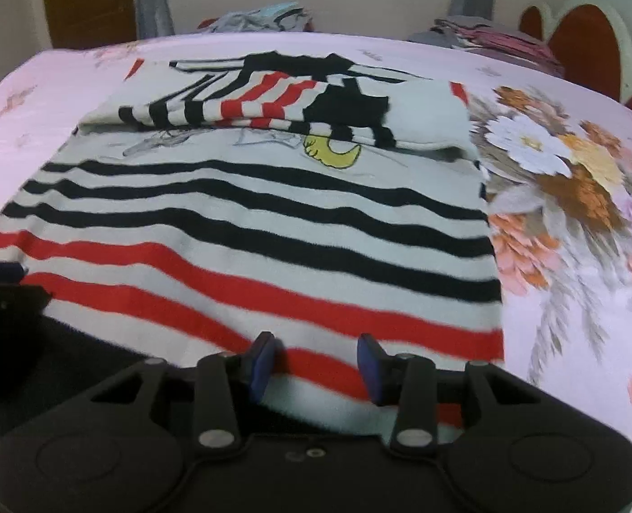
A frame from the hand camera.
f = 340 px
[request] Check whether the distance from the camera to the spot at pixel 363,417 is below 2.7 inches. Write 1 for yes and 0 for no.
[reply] 0
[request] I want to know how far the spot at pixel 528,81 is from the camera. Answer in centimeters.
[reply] 48.6 centimeters
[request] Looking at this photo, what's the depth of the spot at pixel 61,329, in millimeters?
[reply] 156 millimeters
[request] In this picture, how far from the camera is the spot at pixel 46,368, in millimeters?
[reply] 140 millimeters
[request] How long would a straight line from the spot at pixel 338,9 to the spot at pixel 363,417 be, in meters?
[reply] 2.042 meters
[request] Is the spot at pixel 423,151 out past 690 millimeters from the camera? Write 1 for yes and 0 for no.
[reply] 0
